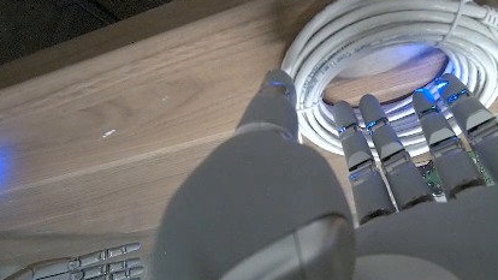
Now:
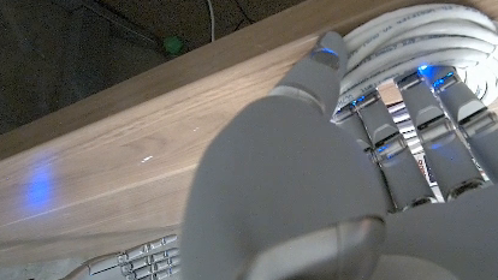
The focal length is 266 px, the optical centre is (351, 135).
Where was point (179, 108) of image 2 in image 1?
[148, 66]
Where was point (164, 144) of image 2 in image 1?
[129, 115]
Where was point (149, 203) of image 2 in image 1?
[112, 198]
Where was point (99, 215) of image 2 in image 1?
[52, 208]
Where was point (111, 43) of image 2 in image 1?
hidden
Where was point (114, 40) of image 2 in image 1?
hidden
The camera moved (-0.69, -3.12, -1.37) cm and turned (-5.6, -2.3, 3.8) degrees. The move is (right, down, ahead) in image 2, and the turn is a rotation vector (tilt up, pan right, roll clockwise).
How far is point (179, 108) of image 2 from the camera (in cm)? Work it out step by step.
In image 1: (148, 66)
Lens distortion: small, but non-square pixels can throw off triangulation
Depth by eye: about 18.2 cm
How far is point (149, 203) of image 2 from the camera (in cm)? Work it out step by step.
In image 1: (112, 198)
Lens distortion: small, but non-square pixels can throw off triangulation
Depth by eye: about 41.1 cm
